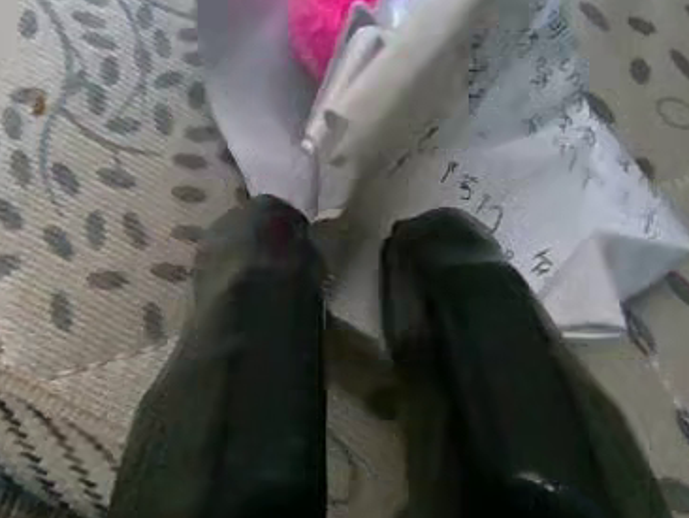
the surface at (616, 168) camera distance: 14.6 centimeters
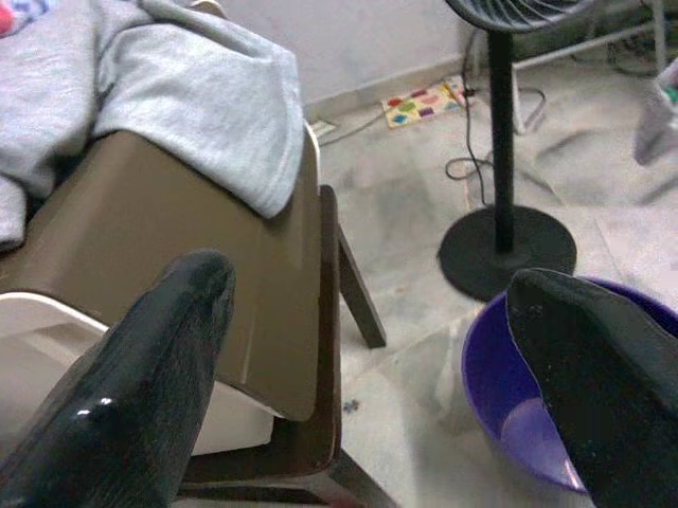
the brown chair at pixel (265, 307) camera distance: 28.8 centimeters
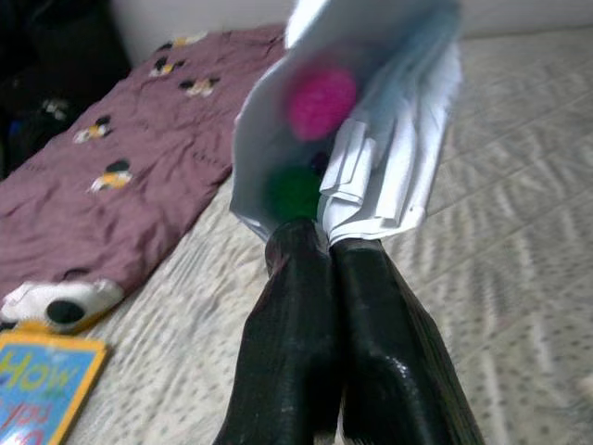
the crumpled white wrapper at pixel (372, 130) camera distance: 9.7 centimeters
